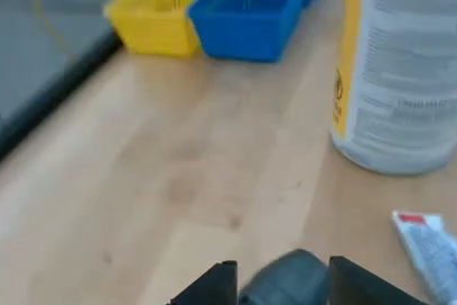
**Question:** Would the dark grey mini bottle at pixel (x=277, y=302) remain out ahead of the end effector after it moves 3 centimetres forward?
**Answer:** Yes

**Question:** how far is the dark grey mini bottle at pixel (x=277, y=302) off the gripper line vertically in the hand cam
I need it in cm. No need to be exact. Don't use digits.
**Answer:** Down by six centimetres

